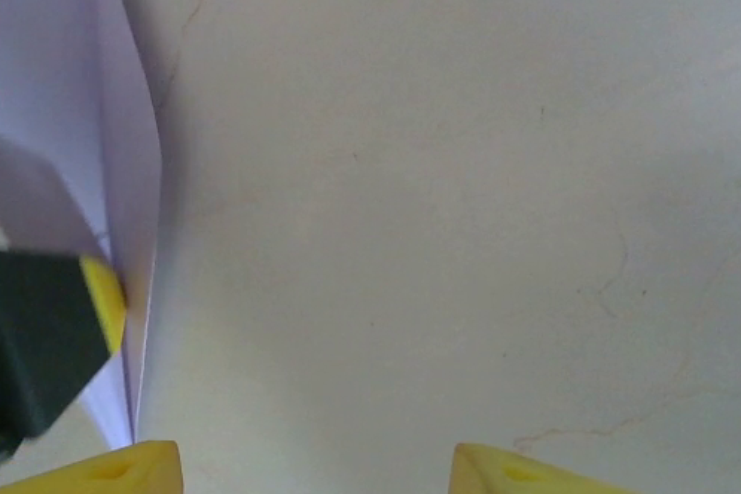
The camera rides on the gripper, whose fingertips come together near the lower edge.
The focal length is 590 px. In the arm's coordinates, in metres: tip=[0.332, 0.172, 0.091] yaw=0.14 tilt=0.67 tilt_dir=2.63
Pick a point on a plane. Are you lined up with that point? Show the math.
Plane: pixel (60, 98)
Where the gripper would land if lowered vertically: (468, 365)
Offset right in the picture: about -0.173 m
Offset up in the picture: about 0.089 m
Picture right, in the arm's axes = (cos(yaw), sin(yaw)) = (cos(0.14), sin(0.14)) = (0.990, 0.140)
Picture up, in the arm's axes = (-sin(yaw), cos(yaw)) = (-0.140, 0.990)
Move = offset right * picture right + offset up * picture up = -0.173 * (0.990, 0.140) + 0.089 * (-0.140, 0.990) = (-0.184, 0.064) m
New position = tip + move = (0.332, 0.172) + (-0.184, 0.064) = (0.148, 0.236) m
Distance to move = sqrt((-0.184)^2 + 0.064^2) = 0.195 m
Lined up (within 0.02 m)? 0.195 >= 0.02, so no
